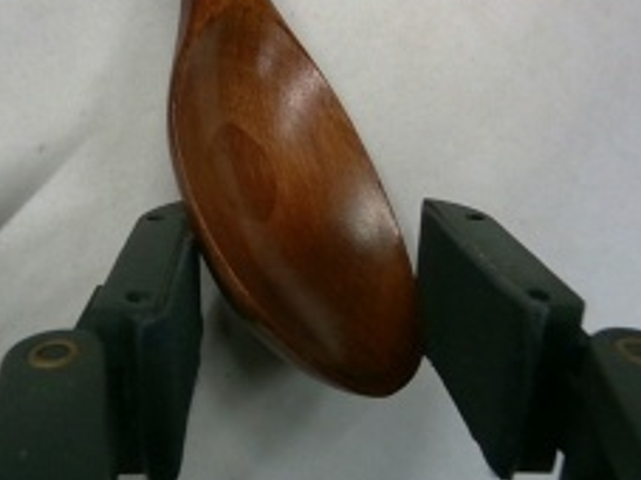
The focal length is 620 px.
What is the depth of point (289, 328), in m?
0.09
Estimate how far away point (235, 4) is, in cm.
9.2
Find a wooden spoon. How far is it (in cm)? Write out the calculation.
Position in the image: (292, 213)
Edge pixels: (176, 173), (339, 103)
Apparent size = sqrt((339 - 176)^2 + (173 - 103)^2) = 177 px
Actual size: about 2.7 cm
Distance from the camera = focal length * actual size / apparent size = 620 * 2.7 / 177 = 9.5 cm
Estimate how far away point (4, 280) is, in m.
0.11
